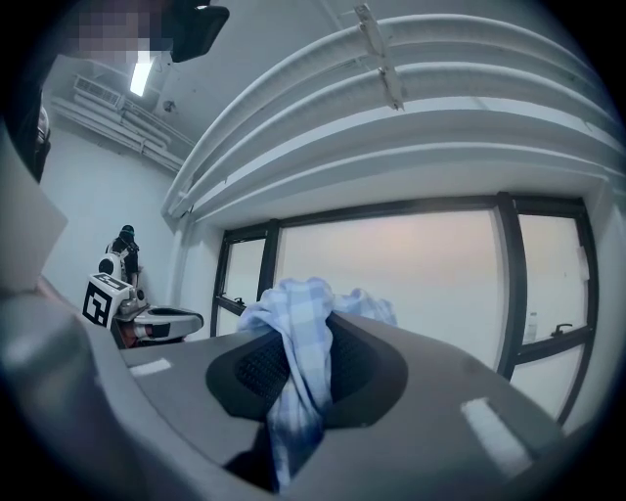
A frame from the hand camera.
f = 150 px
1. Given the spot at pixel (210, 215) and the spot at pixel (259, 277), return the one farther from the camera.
The spot at pixel (210, 215) sits farther back.
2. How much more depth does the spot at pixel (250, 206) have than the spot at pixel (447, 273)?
About 46.9 centimeters.
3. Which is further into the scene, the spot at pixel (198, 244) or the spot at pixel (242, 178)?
the spot at pixel (198, 244)
